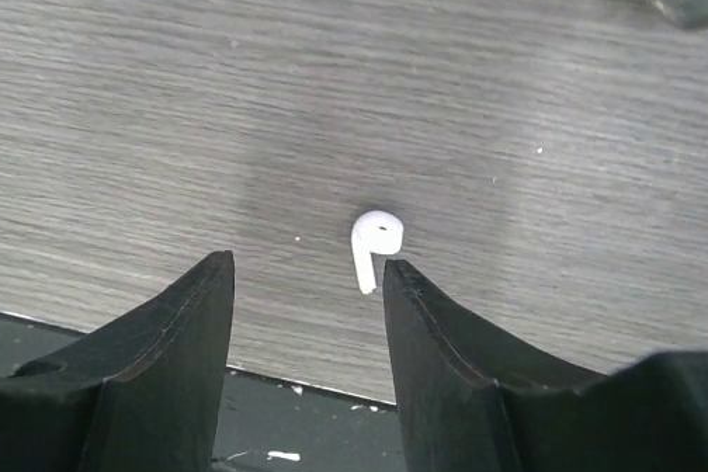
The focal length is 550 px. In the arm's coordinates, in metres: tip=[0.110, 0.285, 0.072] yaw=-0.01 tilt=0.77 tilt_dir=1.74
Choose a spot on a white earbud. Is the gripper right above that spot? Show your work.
White earbud: at (378, 229)
Going straight down, the gripper lands at: (334, 238)
Error right in the image ~ 0.017 m
Error up in the image ~ 0.006 m
Image right, in the arm's axes = (cos(yaw), sin(yaw)) = (cos(-0.01), sin(-0.01)) = (1.000, -0.010)
Image up, in the arm's axes = (-sin(yaw), cos(yaw)) = (0.010, 1.000)
Move = error right * image right + error up * image up = 0.017 * (1.000, -0.010) + 0.006 * (0.010, 1.000) = (0.017, 0.006) m
Target = tip + move = (0.110, 0.285) + (0.017, 0.006) = (0.127, 0.291) m
Length of the move = sqrt(0.017**2 + 0.006**2) = 0.018 m
Lined up (within 0.02 m)? 0.018 < 0.02, so yes
